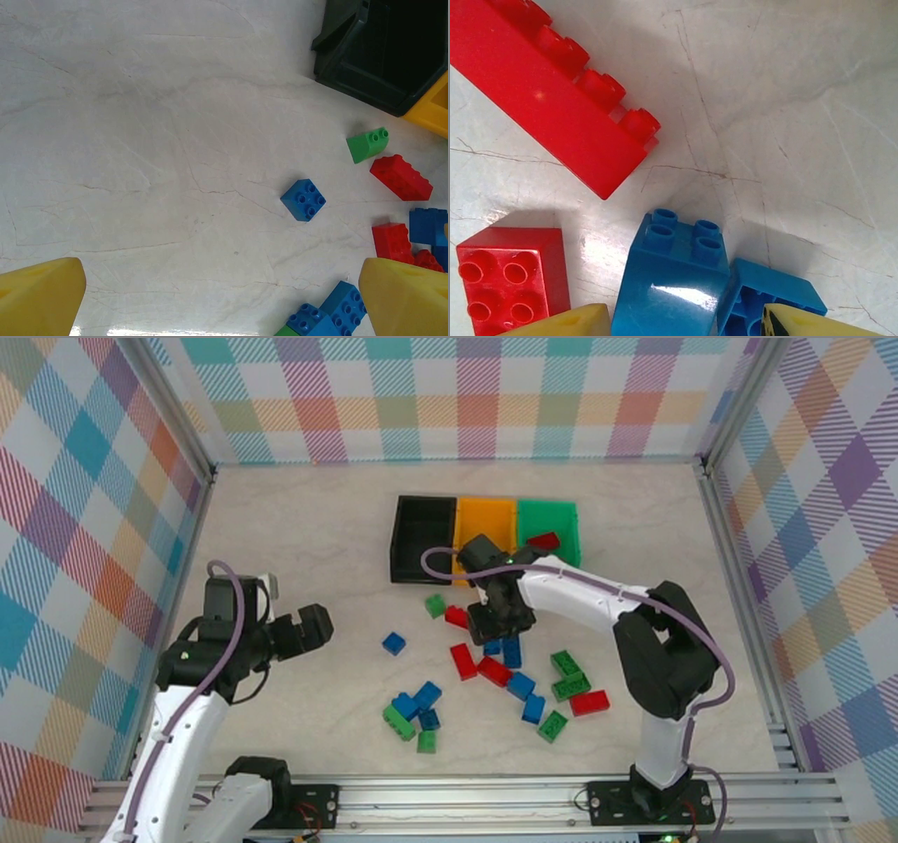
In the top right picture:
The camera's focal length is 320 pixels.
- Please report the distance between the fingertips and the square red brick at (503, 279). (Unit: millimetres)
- ~70 mm
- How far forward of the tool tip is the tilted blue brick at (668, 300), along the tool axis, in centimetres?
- ~0.7 cm
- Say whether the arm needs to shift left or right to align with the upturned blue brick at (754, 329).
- right
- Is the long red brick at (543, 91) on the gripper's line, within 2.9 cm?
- no
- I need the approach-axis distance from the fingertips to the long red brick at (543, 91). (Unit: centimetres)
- ~2.1 cm
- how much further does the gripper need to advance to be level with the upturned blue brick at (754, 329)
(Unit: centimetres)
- ~1.3 cm
